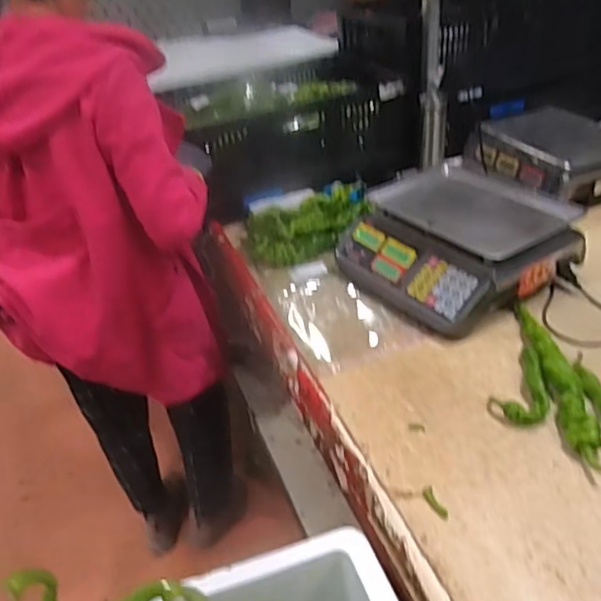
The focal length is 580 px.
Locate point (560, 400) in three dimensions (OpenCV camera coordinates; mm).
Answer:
(368, 142, 848)

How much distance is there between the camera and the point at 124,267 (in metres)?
1.031

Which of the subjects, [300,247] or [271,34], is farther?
[271,34]

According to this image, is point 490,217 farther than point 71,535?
No

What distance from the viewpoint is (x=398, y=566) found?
0.665 metres

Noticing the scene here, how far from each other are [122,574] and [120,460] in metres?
0.444

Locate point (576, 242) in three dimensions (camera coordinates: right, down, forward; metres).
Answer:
(0.500, -0.104, 1.092)

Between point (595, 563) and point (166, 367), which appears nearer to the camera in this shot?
point (595, 563)

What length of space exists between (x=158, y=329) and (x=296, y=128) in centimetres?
63.7

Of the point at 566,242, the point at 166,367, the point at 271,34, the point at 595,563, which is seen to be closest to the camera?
the point at 595,563

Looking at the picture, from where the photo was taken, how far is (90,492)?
192.7 cm

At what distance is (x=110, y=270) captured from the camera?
3.381 feet

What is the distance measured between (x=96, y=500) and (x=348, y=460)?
1.427m

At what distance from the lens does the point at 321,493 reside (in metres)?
1.239

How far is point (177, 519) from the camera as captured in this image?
5.813 ft

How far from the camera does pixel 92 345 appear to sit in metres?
1.066

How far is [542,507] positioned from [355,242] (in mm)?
618

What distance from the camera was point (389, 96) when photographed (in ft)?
4.718

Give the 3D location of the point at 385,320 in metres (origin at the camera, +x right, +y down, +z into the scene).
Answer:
(0.154, 0.037, 1.078)

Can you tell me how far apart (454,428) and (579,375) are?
0.223 meters

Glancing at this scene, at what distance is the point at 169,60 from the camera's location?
194.0 cm

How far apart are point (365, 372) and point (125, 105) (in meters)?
0.588

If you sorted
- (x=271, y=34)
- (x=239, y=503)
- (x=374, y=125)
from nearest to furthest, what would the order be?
(x=374, y=125) → (x=239, y=503) → (x=271, y=34)
